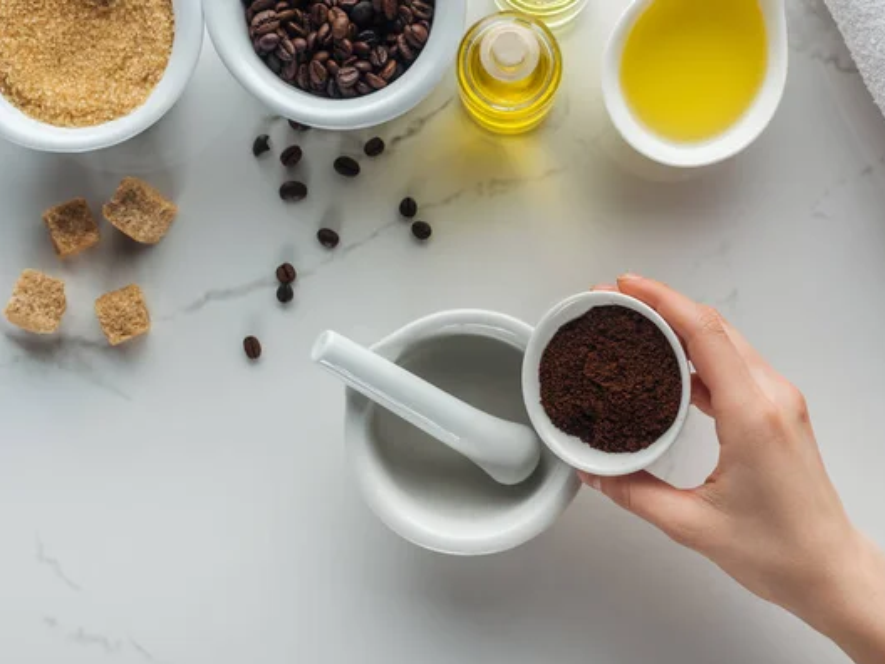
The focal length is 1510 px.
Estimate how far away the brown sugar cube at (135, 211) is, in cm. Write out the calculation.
Edge pixels: (113, 192), (168, 232)
Actual span ≈ 3.1 cm
Span in pixels = √((168 - 113)² + (232 - 192)²) = 68 px
Distance = focal length · actual span / span in pixels = 1510 · 3.1 / 68 = 68.8 cm
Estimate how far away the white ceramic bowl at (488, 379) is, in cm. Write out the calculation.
Edge pixels: (462, 309), (462, 556)
Actual span ≈ 10.5 cm
Span in pixels = 556 - 309 = 247 px
Distance = focal length · actual span / span in pixels = 1510 · 10.5 / 247 = 64.2 cm
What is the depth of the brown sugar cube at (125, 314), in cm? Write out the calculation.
Edge pixels: (114, 290), (131, 340)
Actual span ≈ 2.5 cm
Span in pixels = √((131 - 114)² + (340 - 290)²) = 53 px
Distance = focal length · actual span / span in pixels = 1510 · 2.5 / 53 = 71.2 cm
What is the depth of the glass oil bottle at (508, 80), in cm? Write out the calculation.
Edge pixels: (508, 10), (508, 135)
Actual span ≈ 5.7 cm
Span in pixels = 135 - 10 = 125 px
Distance = focal length · actual span / span in pixels = 1510 · 5.7 / 125 = 68.9 cm
